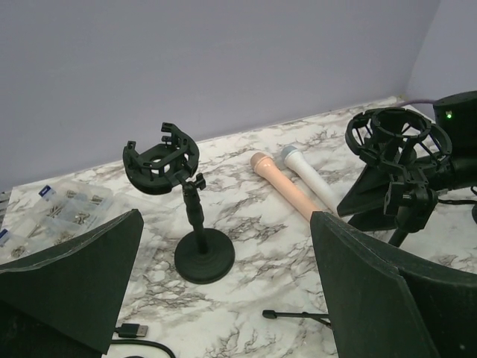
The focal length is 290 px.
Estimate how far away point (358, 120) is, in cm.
29.8
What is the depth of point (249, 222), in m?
0.587
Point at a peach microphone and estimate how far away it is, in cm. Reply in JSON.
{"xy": [264, 165], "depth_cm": 64.5}
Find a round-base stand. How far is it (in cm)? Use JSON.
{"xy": [201, 268], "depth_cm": 50.0}
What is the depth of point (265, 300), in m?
0.475
